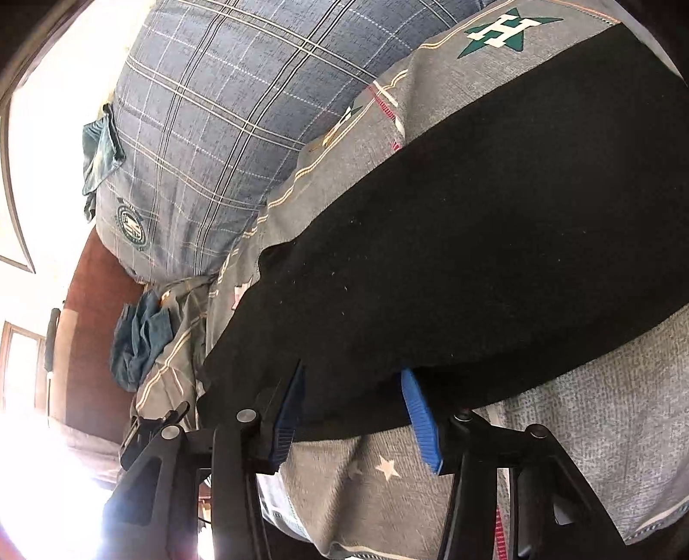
[INFO] camera depth of the plaid pillow at 206,128: 0.346 metres
[INFO] distance camera to the spot at 324,170: 0.254 metres
[INFO] the spot at 161,289 depth (from camera): 0.625 metres
[INFO] camera depth of the spot at 291,153: 0.389 metres
[INFO] viewer distance to the spot at 355,464: 0.144 metres
[INFO] the spot at 277,87 distance from viewpoint: 0.298 metres
[INFO] more distant: the spot at 529,384 or the spot at 222,320: the spot at 222,320
